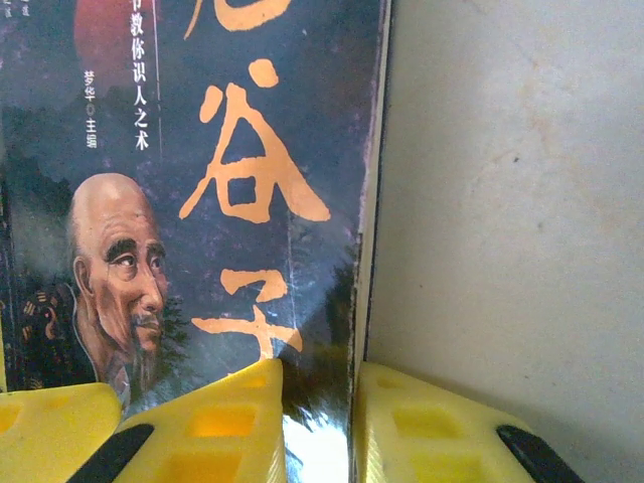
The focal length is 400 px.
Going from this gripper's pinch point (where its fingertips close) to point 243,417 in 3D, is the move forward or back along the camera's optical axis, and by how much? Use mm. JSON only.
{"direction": "back", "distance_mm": 23}

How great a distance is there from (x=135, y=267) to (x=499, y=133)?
0.320 feet

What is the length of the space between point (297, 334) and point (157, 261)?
0.05 m

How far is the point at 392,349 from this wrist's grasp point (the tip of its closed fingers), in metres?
0.02

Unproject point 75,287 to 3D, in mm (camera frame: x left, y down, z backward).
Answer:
(78, 15, -126)

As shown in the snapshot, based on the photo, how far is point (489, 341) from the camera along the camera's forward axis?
6.9 centimetres

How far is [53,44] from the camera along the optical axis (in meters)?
0.11

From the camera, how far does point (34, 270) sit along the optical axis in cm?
13.5

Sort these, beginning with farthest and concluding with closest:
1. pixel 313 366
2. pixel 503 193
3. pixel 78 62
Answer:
1. pixel 78 62
2. pixel 313 366
3. pixel 503 193

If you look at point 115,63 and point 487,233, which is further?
point 115,63

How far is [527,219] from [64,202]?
0.13 metres

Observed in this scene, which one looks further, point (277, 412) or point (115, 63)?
point (115, 63)

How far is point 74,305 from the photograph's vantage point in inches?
5.05

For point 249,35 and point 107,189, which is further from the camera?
point 107,189

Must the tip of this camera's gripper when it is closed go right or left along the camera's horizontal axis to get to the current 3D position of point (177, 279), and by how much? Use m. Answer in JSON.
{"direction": "left", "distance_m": 0.039}

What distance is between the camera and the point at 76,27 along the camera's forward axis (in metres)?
0.11

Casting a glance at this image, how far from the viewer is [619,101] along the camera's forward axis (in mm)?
52

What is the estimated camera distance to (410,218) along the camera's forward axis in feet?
0.24

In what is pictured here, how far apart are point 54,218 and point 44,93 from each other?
1.50 inches

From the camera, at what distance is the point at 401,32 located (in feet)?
0.23

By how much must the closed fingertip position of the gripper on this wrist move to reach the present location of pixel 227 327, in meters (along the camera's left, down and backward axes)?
(0.024, -0.012, -0.004)

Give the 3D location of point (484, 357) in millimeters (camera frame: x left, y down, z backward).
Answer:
(-29, 21, -70)

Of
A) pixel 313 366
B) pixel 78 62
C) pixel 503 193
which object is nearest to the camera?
pixel 503 193

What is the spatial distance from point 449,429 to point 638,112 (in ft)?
0.19

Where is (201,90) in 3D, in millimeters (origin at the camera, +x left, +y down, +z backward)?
(27, -35, -90)

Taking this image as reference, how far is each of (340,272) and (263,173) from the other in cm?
2.7

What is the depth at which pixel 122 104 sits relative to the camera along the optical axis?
0.338ft
